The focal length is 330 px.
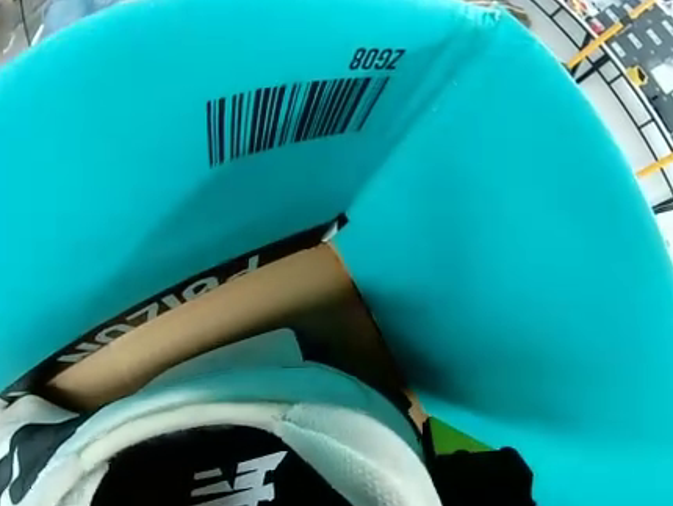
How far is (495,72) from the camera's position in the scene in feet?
0.214

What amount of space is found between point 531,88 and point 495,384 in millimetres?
101

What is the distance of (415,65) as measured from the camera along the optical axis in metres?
0.067

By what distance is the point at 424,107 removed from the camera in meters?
0.087

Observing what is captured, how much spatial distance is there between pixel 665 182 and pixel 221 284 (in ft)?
8.389

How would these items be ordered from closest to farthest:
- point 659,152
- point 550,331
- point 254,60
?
1. point 254,60
2. point 550,331
3. point 659,152

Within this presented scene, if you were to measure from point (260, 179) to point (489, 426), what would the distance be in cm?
13.1

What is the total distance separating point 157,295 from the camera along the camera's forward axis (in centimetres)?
12.3

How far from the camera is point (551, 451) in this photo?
0.086 meters

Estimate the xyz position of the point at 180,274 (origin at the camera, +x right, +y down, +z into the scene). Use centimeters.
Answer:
(-6.2, 0.7, 12.0)

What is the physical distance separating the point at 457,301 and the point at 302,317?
0.088 metres

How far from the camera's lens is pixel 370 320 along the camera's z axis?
17.8cm

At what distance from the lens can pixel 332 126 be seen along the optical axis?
0.079m

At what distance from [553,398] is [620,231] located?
0.061 m

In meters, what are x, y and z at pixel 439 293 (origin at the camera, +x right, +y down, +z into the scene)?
(0.038, 0.015, 0.118)

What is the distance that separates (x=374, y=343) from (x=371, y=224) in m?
0.070

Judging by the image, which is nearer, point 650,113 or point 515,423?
point 515,423

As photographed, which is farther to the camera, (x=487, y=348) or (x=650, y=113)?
(x=650, y=113)

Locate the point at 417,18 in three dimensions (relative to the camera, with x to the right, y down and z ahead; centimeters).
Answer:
(1.3, -4.8, 5.3)

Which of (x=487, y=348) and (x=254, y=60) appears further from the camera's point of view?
(x=487, y=348)

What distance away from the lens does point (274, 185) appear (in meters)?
0.096

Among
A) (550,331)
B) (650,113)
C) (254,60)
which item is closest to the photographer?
(254,60)

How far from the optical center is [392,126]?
0.301 ft
